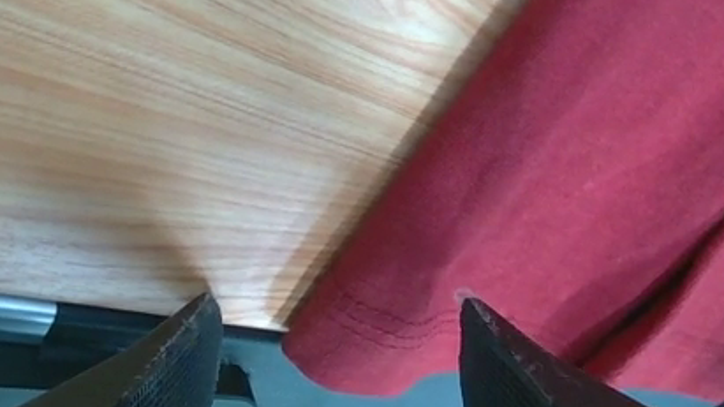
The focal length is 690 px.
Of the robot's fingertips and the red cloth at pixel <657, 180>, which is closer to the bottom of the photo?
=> The robot's fingertips
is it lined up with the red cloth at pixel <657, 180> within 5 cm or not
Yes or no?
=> No
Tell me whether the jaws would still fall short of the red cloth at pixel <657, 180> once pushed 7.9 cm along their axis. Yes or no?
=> No
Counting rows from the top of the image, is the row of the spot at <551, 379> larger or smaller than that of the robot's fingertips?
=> Larger
